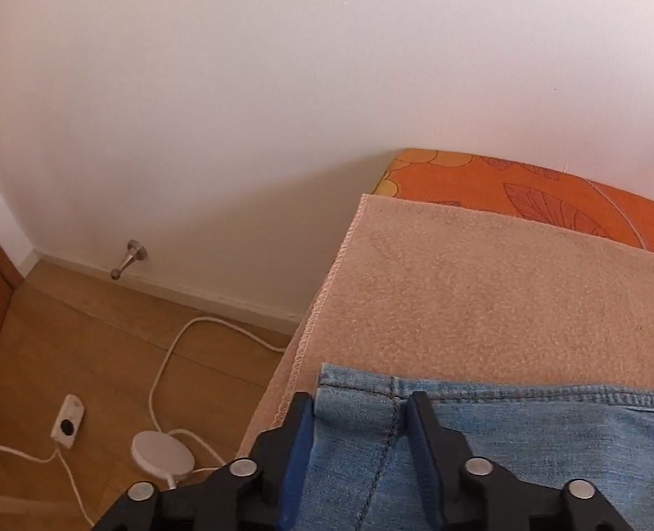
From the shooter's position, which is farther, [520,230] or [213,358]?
[213,358]

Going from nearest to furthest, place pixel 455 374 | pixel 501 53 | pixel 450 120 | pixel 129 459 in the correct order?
pixel 455 374
pixel 501 53
pixel 450 120
pixel 129 459

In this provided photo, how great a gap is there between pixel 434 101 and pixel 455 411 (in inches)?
9.60

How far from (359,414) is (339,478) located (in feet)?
0.08

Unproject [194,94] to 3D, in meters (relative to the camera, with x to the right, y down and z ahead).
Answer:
(-0.145, -0.189, 0.326)

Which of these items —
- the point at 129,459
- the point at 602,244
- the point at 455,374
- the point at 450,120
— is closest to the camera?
the point at 455,374

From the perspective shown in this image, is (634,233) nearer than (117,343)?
Yes

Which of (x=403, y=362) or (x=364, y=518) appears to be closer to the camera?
(x=364, y=518)

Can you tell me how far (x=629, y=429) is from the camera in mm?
82

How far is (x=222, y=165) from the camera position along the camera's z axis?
1.280ft

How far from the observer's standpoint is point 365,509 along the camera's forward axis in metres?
0.09

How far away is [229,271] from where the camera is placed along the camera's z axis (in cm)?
54.3

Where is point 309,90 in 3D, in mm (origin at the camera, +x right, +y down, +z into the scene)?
(-19, -160, 288)

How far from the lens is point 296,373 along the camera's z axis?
0.14 meters

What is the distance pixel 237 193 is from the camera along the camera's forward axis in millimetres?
414

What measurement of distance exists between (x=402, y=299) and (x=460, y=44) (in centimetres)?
20.6

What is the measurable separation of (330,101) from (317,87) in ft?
0.06

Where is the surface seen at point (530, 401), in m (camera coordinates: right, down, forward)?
(0.074, 0.048, 0.103)

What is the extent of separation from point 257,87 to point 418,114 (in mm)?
153

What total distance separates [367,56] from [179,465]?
523 mm

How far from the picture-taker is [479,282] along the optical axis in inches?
6.22

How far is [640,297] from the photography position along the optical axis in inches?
5.27

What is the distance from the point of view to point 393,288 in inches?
6.46
